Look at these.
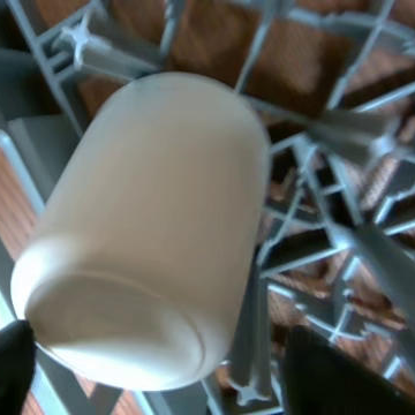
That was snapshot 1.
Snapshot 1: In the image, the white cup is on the left.
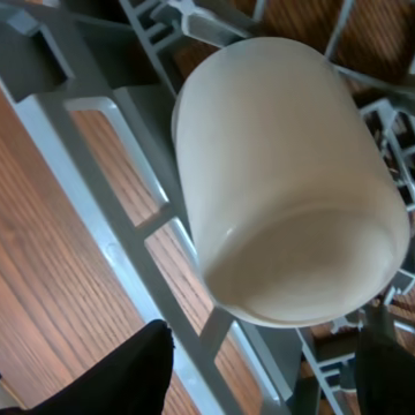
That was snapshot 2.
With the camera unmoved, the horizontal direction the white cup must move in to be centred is left.
